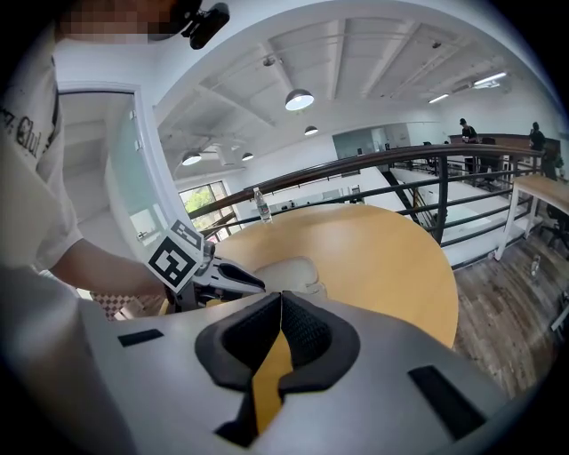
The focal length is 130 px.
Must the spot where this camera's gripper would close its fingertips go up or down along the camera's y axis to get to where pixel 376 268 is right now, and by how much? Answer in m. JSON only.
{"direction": "down", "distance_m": 0.054}

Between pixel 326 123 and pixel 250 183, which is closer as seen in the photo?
pixel 326 123

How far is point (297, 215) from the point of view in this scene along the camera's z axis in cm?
78.0

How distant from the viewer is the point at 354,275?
0.28m

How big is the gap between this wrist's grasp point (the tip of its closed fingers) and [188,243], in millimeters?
136

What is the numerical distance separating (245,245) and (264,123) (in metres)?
5.53

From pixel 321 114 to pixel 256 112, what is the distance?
273.2 cm

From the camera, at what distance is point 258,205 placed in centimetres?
80.2

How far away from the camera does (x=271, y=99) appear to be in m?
3.33

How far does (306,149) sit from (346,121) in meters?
2.12

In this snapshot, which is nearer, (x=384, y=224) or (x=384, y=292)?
(x=384, y=292)

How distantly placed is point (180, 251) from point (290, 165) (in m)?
6.29

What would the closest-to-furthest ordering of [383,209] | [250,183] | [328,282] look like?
[328,282], [383,209], [250,183]

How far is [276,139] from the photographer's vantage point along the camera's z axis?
5.37 m

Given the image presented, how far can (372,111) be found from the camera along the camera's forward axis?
13.209 feet

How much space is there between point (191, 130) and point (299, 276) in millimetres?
4960

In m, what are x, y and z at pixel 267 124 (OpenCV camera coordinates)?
(-0.684, -3.954, 4.640)

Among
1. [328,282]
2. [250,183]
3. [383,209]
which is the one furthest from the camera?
[250,183]

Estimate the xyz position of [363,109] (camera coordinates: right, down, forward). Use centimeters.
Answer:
(327.8, -474.8, 409.7)

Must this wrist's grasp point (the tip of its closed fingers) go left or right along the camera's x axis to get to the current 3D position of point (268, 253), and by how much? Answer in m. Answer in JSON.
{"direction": "left", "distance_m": 0.054}

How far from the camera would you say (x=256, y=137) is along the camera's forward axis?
5405 mm

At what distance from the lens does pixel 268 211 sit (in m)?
0.83

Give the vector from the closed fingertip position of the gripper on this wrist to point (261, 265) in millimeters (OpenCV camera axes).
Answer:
(-69, 87, 332)

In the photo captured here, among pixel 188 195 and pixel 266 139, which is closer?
pixel 188 195

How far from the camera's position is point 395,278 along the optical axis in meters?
0.23

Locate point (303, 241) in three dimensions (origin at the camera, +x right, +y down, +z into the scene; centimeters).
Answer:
(7.2, 6.6, 49.8)

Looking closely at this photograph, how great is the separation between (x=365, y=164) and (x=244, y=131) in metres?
5.72
